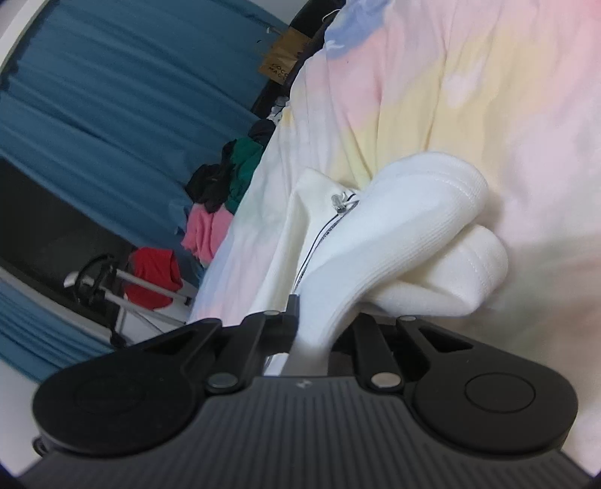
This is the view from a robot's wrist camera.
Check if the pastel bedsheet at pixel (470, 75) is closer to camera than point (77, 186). yes
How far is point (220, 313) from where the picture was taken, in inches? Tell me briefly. The camera is 16.7 inches from point (220, 313).
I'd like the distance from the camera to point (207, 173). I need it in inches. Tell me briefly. The depth is 49.2 inches.
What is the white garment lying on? A pastel multicoloured bedsheet
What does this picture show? A black gripper is at a folded white garment with a zipper on a pastel-coloured sheet, with blue curtains and more clothes in the background.
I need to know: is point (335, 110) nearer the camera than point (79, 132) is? yes
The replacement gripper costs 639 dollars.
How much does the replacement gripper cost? It costs 639 dollars.
